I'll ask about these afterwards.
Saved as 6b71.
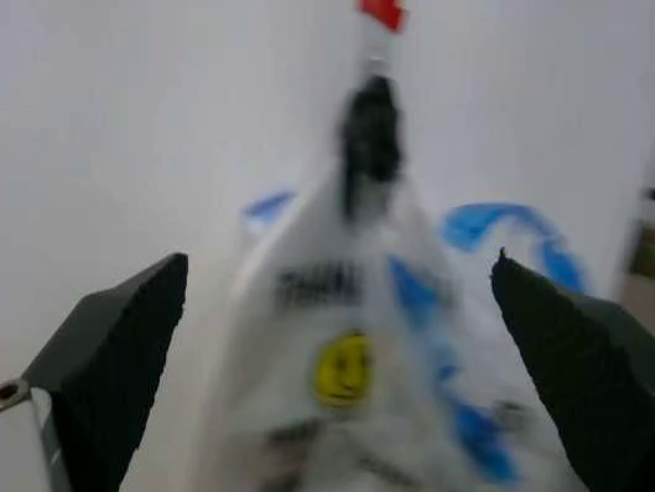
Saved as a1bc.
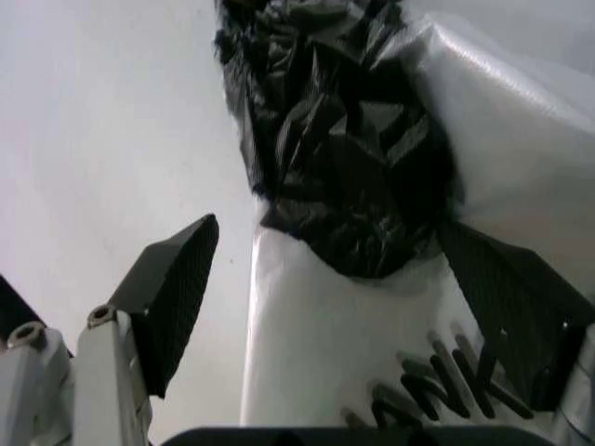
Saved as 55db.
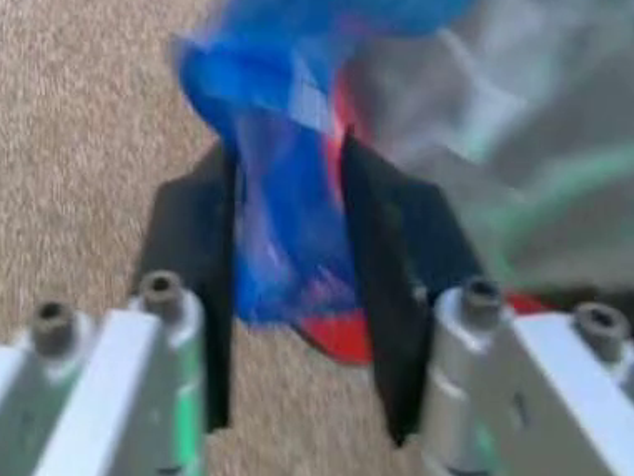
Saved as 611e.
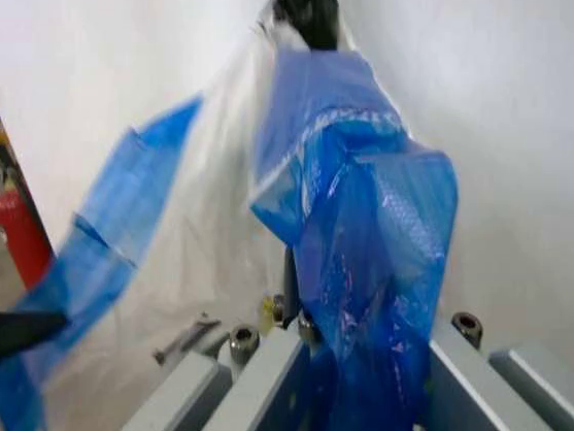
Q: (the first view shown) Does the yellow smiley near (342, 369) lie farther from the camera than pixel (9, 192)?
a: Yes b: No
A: a
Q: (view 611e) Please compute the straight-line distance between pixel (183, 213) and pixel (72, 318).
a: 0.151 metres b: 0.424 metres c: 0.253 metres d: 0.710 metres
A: b
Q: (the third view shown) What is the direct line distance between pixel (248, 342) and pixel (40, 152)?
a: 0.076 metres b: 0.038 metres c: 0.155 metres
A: c
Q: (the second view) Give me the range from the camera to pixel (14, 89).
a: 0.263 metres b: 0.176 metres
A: a
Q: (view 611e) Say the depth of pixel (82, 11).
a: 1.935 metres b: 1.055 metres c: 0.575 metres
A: c
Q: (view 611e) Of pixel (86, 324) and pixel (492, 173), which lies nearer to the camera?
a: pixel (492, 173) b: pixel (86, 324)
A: b
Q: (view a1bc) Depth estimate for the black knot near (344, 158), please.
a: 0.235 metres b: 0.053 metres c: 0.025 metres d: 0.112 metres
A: d
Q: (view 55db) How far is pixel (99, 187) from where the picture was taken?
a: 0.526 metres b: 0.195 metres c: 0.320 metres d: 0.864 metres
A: c
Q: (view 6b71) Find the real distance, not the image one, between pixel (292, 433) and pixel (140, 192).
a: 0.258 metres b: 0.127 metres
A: a
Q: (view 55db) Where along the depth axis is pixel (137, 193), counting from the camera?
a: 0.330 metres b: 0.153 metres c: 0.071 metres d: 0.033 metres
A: a
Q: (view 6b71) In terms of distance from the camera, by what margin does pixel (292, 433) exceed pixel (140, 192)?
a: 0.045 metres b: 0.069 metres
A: b
